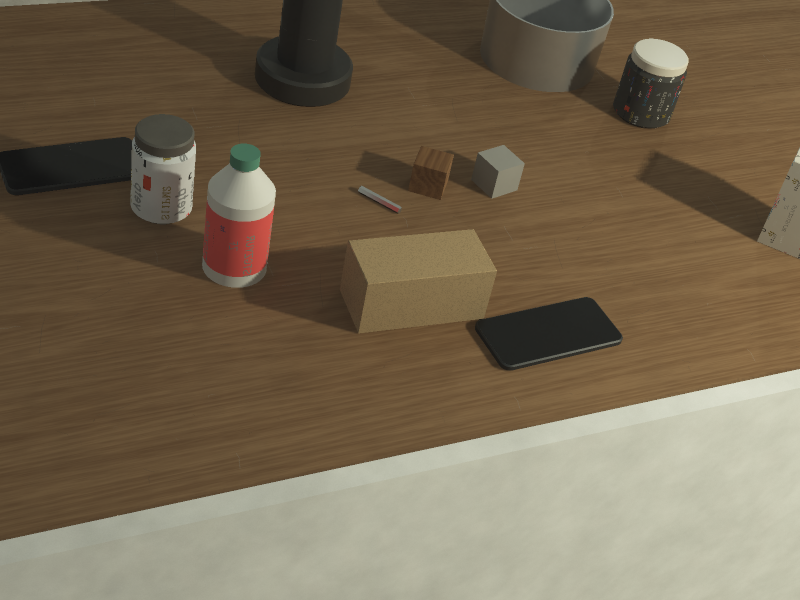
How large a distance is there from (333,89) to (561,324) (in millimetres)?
459

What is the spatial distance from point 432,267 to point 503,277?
144 millimetres

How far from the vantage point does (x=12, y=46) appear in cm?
161.6

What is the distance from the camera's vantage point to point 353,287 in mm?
1326

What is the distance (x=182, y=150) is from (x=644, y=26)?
0.872m

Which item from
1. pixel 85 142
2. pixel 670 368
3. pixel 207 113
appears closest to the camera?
pixel 670 368

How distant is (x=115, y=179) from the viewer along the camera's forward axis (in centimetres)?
144.2

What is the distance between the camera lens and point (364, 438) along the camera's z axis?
122.1cm

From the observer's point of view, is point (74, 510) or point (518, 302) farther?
point (518, 302)

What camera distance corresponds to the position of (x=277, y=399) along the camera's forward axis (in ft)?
4.069

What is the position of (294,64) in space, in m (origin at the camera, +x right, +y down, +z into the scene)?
(-0.133, -0.297, 1.607)

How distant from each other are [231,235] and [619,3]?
3.042ft

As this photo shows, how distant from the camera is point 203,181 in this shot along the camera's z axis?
1.474m

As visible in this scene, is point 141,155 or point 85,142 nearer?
point 141,155

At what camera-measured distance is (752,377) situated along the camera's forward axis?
54.15 inches

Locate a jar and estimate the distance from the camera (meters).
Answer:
(162,169), 1.349 meters

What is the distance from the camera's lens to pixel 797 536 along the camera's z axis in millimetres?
1331

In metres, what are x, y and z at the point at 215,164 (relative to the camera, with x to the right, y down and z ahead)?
(-0.218, -0.160, 1.502)
